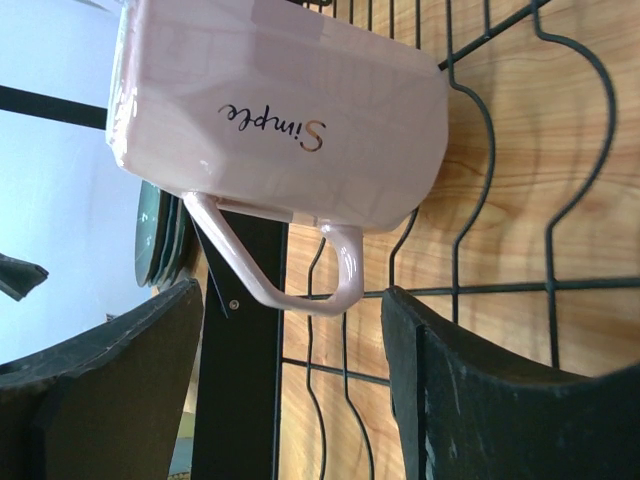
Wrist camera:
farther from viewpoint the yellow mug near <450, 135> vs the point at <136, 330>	not found
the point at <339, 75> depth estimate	13.5 cm
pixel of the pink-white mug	<277, 109>
